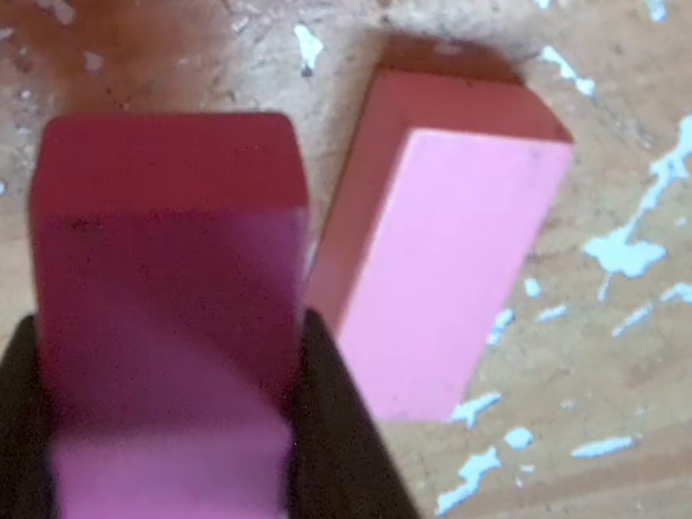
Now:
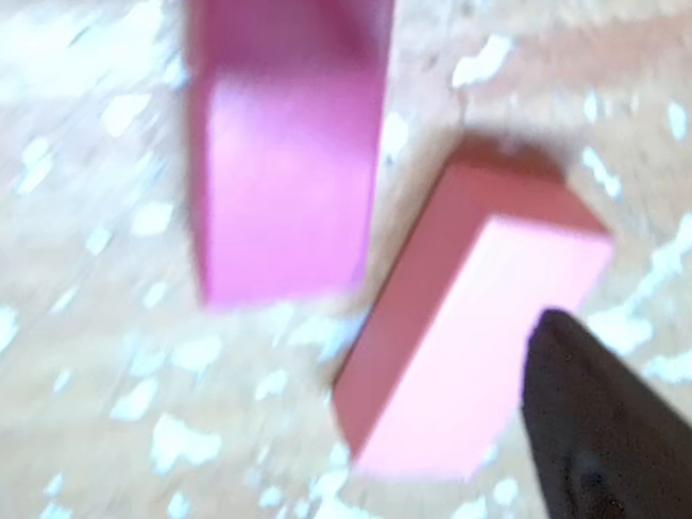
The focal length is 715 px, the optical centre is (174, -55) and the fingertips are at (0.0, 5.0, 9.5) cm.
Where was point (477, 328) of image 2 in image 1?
[422, 260]
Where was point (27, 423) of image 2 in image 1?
out of view
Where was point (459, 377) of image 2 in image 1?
[415, 315]
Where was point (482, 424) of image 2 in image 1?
[450, 367]
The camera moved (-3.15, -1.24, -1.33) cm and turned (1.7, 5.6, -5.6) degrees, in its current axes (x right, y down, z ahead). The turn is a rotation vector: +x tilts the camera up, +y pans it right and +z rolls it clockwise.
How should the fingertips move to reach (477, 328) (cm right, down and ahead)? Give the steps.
Match in image 1: (422, 260)
Lens distortion: small
Corrected for the turn = (422, 260) rotated by (-1.7, -5.6, 5.6) degrees = (317, 296)
Disparity in x = 317 - 477 = -160 px
Pixels from centre = 317 - 174 = 143 px
Depth = (focal length * move right - pixels from centre * move ahead) / disparity = (715 * (-3.15) - 143 * (-1.33)) / (-160) = (-2252.25 - (-190.19)) / (-160) = -2062.06 / (-160) = 12.9 cm
Right of the camera ≈ 5.5 cm
Down from the camera ≈ 6.5 cm
Offset = (right, down, depth) - fingertips = (5.5, 6.5, 12.9) - (0.0, 5.0, 9.5) = (5.5, 1.5, 3.4) cm
Would the fingertips close on that exact spot? no
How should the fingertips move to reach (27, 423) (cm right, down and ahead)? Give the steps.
Match in image 1: out of view, so can't triangulate
Estimated depth ≈ 14.2 cm
Right of the camera ≈ -2.9 cm
Down from the camera ≈ 8.9 cm
Offset = (right, down, depth) - fingertips = (-2.9, 8.9, 14.2) - (0.0, 5.0, 9.5) = (-2.9, 3.9, 4.7) cm
Would the fingertips close on that exact spot? no
